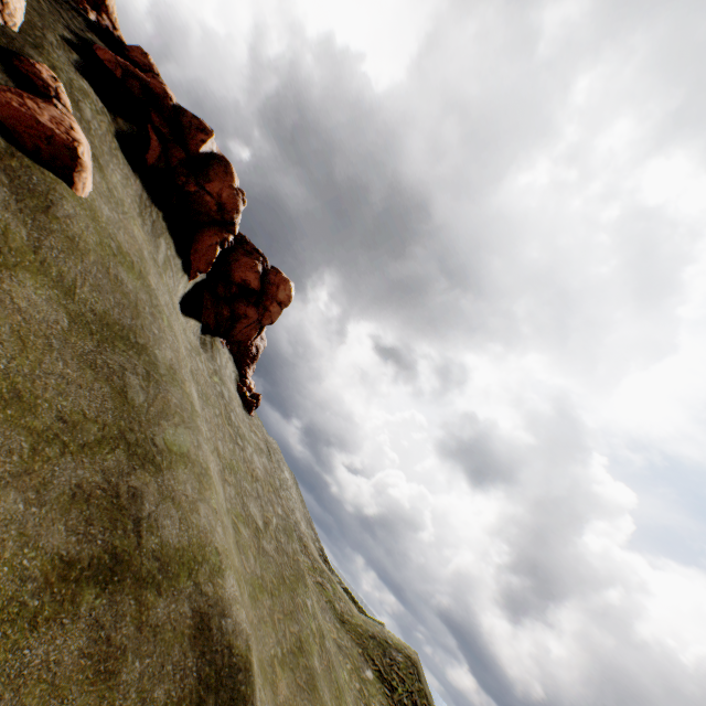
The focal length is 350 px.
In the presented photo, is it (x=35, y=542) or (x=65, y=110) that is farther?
(x=65, y=110)

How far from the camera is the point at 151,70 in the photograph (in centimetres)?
2142

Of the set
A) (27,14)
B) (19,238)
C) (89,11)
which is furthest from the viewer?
(89,11)

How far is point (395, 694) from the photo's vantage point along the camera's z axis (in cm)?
3191

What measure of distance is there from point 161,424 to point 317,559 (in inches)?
1470

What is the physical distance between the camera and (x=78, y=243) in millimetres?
10312

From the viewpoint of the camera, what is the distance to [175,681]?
8.43 metres

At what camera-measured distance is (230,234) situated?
898 inches

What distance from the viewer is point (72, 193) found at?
10633 mm

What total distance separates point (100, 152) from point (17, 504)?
43.8 ft

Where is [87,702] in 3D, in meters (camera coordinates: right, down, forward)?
(-4.96, 6.53, 6.60)

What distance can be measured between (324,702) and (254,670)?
1088cm

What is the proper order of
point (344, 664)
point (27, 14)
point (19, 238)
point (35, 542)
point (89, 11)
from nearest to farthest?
point (35, 542), point (19, 238), point (27, 14), point (89, 11), point (344, 664)

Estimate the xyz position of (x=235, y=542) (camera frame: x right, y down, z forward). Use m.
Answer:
(-5.51, 8.88, 16.56)

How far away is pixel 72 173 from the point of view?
10.4m

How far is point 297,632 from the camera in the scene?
62.8ft

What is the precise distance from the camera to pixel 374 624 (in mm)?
40469

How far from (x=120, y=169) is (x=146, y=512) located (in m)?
14.1

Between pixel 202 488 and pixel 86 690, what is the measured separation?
649 centimetres

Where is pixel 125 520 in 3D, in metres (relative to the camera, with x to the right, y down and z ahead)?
(-5.77, 4.23, 8.94)

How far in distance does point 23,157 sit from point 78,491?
870 cm

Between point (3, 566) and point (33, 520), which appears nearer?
point (3, 566)

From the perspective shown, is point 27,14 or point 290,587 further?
point 290,587
